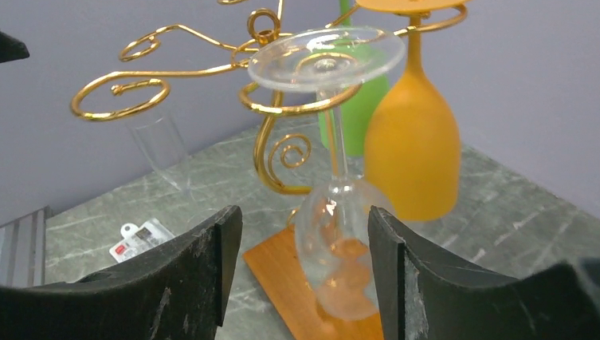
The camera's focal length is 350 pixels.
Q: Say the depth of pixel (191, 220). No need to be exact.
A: 58 cm
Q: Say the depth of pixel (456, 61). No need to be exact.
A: 56 cm
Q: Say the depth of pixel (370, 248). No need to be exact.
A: 13 cm
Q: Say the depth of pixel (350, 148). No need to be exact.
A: 37 cm
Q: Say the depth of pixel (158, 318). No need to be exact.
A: 7 cm
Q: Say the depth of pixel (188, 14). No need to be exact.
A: 62 cm
